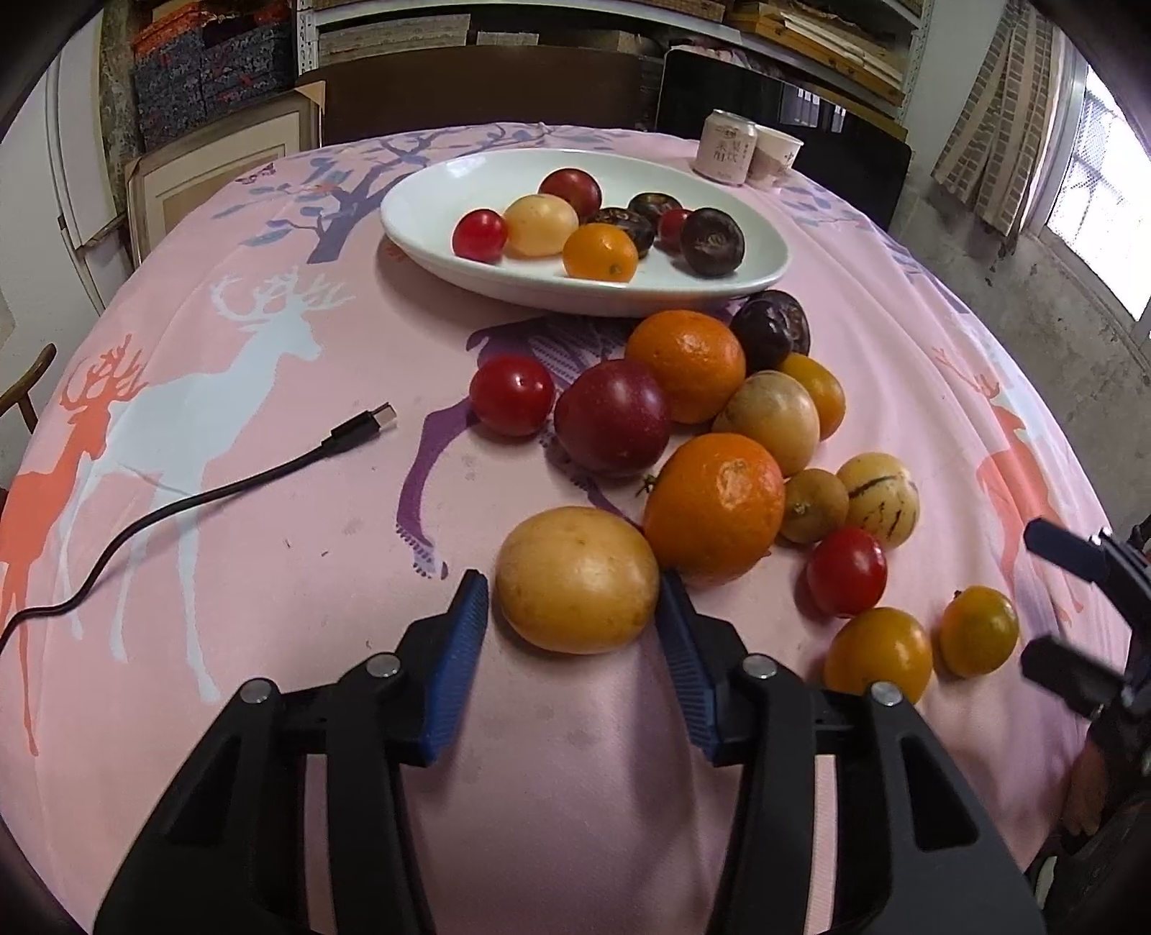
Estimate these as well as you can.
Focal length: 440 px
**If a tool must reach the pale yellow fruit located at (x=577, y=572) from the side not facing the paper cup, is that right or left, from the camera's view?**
left

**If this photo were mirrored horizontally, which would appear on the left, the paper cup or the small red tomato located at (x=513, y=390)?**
the paper cup

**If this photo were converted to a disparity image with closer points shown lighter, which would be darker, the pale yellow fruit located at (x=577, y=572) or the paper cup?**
the paper cup

